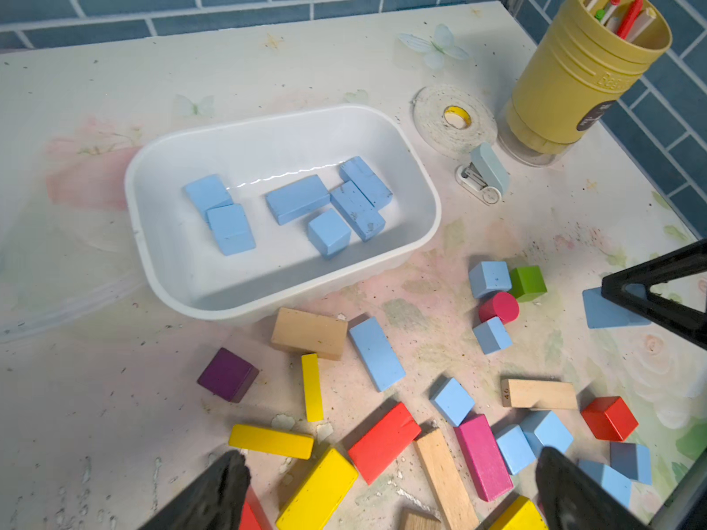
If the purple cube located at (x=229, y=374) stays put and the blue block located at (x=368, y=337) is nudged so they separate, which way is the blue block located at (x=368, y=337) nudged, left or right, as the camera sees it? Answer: Right.
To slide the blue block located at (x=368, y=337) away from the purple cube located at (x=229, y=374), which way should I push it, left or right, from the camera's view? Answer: Right.
